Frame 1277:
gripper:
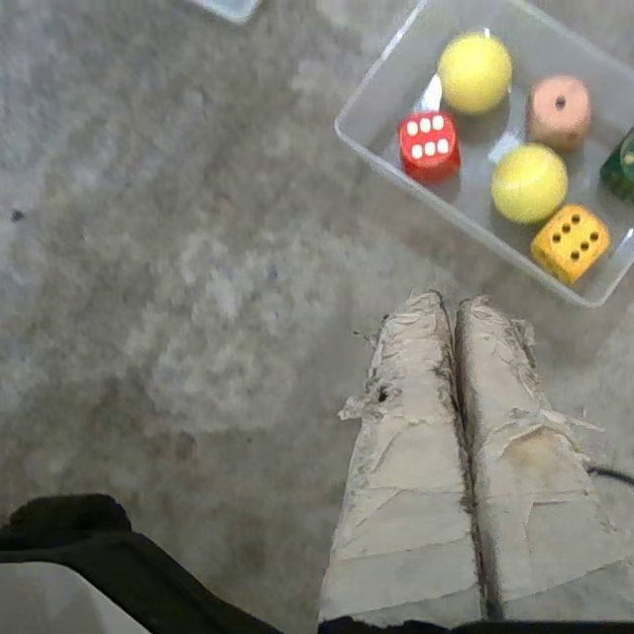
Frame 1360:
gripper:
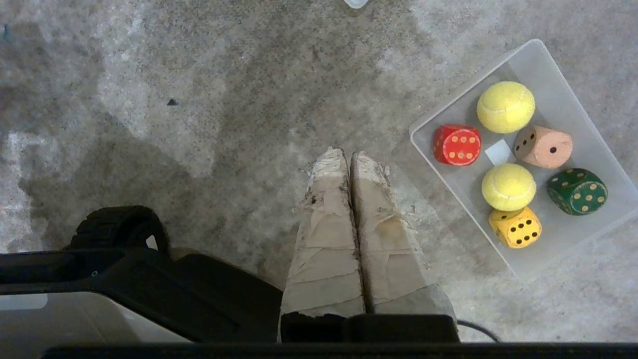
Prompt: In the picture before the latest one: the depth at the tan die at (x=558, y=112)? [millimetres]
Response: That's 521 mm.

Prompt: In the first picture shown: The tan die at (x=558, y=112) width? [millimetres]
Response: Roughly 51 mm.

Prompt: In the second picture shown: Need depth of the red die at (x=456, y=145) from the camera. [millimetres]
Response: It's about 401 mm away.

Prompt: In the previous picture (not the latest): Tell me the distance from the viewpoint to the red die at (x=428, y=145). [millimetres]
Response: That's 528 mm.

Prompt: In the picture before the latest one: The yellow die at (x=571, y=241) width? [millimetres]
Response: Maybe 58 mm.

